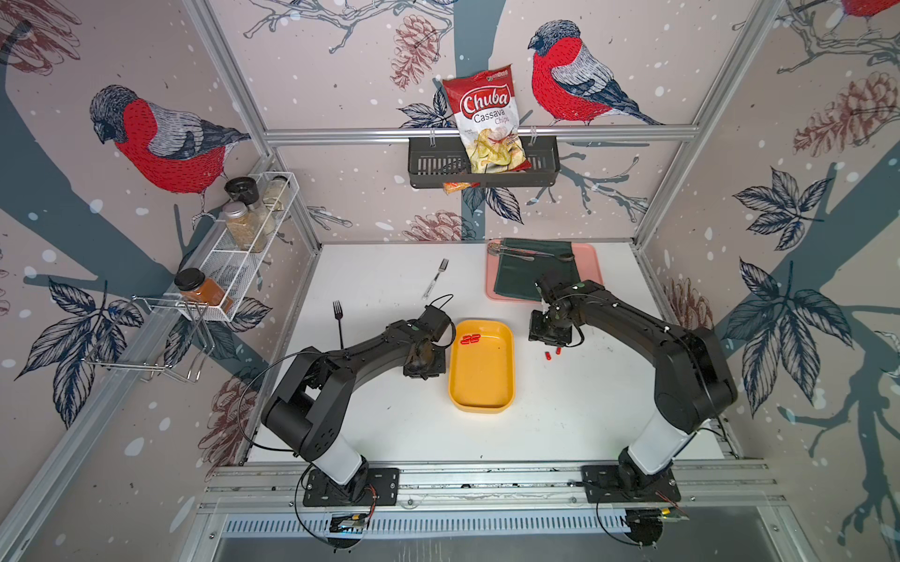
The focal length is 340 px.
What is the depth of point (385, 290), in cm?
109.9
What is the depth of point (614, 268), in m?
1.149
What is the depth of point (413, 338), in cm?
64.0
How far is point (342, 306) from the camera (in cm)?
106.2
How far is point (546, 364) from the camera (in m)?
0.938
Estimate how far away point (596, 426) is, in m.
0.832
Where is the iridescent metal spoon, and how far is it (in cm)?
(497, 249), 120.5 cm
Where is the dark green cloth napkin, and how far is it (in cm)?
(525, 279), 111.9 cm
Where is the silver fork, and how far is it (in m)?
(443, 266), 1.158 m
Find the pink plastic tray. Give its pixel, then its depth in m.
(587, 257), 1.179 m
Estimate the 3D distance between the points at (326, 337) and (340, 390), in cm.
58.6
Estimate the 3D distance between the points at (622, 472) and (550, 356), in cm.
32.7
